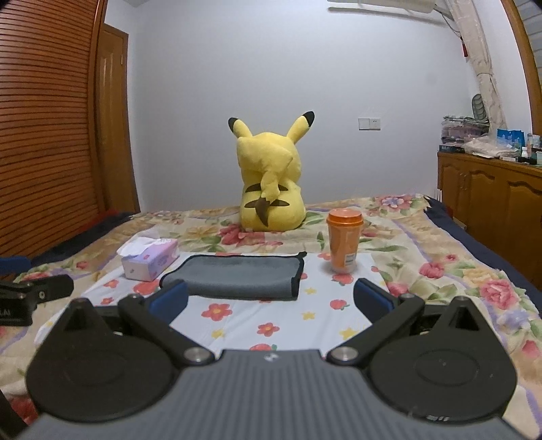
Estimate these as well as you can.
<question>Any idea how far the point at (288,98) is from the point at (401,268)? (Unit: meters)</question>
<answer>1.541 m</answer>
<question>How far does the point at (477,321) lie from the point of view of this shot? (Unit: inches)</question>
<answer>2.4 in</answer>
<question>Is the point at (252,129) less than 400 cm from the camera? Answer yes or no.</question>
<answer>Yes</answer>
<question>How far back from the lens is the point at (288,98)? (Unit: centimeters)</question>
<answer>168.5 cm</answer>
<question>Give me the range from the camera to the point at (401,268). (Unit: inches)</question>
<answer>21.7 in</answer>
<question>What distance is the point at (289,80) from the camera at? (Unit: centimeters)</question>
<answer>164.0 cm</answer>
